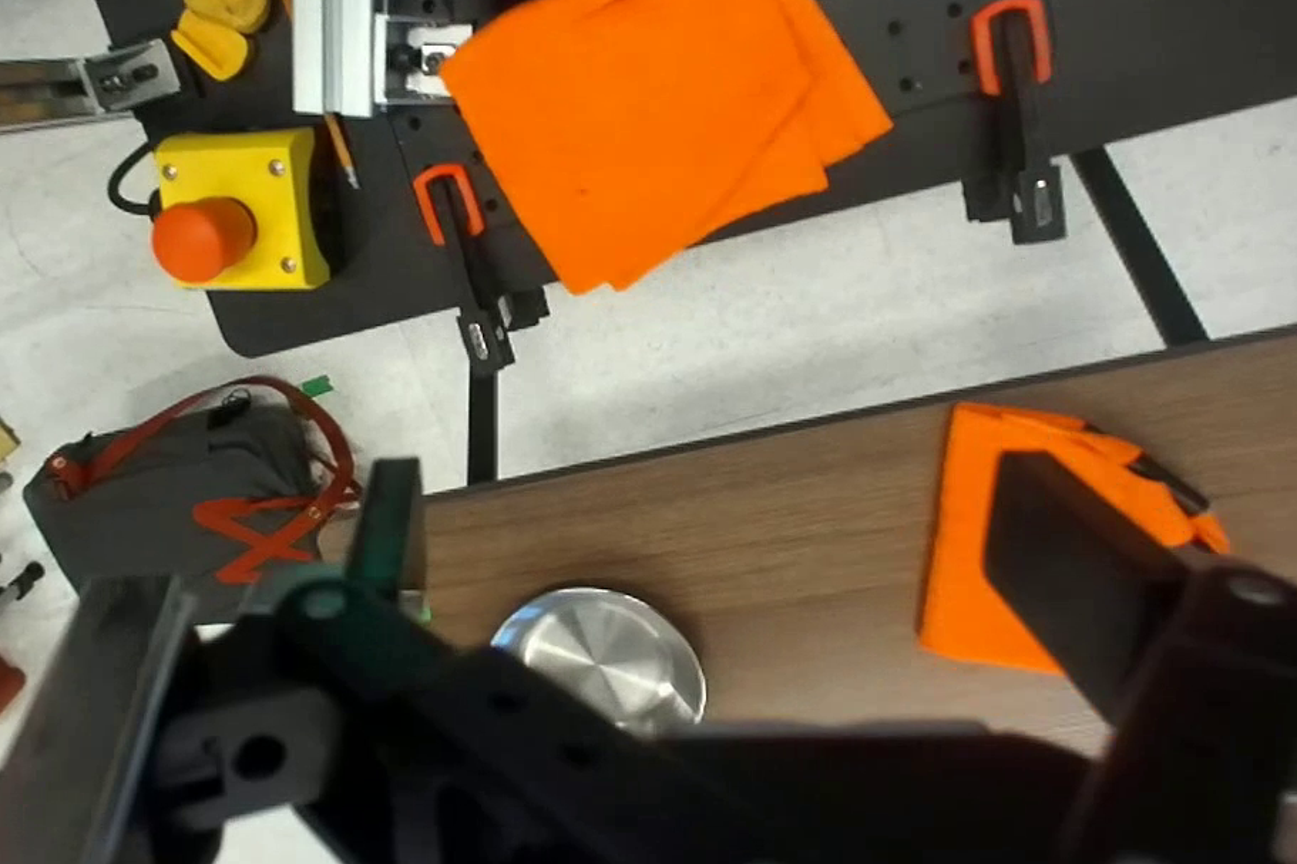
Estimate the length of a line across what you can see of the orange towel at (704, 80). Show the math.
Physical span ≈ 17.0 cm
Edge pixels: (499, 183), (825, 20)
Span in the image = √((825 - 499)² + (183 - 20)²) = 364 px
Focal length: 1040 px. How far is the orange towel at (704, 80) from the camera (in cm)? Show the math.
Depth = focal length × physical span / span in the image = 1040 × 17.0 / 364 = 48.6 cm
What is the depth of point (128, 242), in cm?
147.8
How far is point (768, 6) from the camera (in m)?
0.47
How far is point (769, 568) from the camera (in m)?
0.64
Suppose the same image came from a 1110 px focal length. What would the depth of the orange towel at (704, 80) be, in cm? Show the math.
Depth = focal length × physical span / span in the image = 1110 × 17.0 / 364 = 51.8 cm
